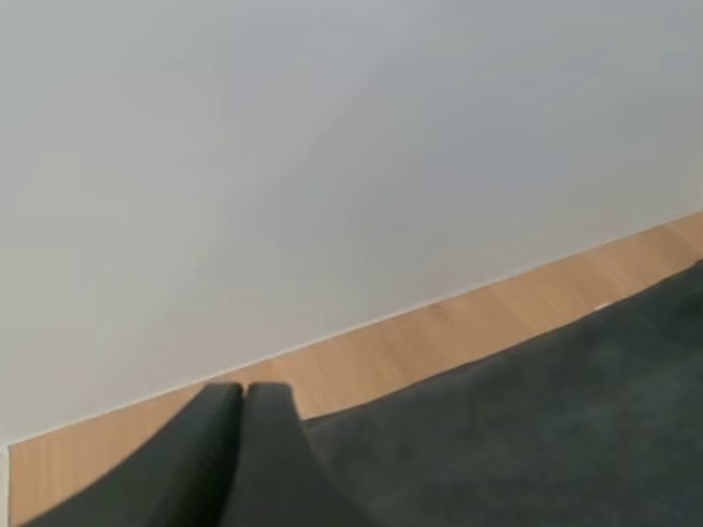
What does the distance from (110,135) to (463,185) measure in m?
0.239

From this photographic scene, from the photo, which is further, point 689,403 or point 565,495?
point 689,403

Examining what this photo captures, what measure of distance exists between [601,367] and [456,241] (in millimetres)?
131

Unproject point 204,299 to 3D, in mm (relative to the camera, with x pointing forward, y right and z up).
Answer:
(473, -99, -24)

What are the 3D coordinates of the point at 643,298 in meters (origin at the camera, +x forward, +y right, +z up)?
(0.523, 0.212, -0.025)

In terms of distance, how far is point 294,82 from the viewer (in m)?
0.393

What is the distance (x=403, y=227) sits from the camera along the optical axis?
19.55 inches

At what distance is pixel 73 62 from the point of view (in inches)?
13.40

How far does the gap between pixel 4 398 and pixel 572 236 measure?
1.426 feet

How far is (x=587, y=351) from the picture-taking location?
19.38 inches

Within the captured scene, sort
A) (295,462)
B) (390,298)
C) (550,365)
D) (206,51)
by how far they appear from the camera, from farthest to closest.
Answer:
(390,298)
(550,365)
(206,51)
(295,462)

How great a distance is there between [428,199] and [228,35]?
188mm

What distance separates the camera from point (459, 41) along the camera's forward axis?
1.360ft

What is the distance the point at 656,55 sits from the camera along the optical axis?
478 mm

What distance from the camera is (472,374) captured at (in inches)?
19.13

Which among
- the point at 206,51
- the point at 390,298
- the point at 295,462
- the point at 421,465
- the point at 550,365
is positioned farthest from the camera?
the point at 390,298

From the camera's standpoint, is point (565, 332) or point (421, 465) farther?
point (565, 332)

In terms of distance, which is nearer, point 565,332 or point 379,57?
point 379,57

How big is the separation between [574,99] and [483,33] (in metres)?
0.097

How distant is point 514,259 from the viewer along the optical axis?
0.562 metres

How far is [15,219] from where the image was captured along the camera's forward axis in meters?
0.384

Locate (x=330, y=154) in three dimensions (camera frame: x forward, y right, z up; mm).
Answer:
(434, -13, 68)

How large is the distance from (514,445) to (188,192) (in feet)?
0.825
